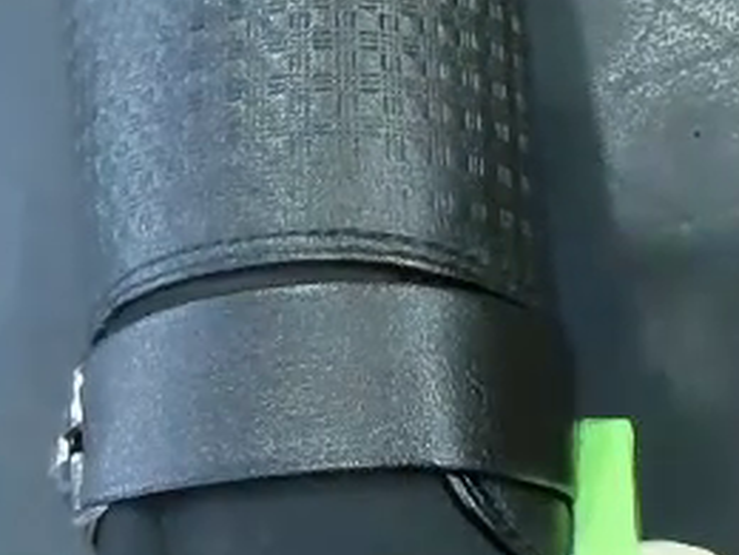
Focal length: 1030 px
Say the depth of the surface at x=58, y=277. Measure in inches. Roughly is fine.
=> 11 in
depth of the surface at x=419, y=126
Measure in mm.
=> 117 mm
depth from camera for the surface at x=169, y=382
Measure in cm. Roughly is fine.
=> 11 cm
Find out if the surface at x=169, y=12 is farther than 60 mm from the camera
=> Yep
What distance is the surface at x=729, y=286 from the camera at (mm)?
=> 218 mm
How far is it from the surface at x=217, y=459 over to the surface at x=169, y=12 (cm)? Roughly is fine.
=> 5 cm
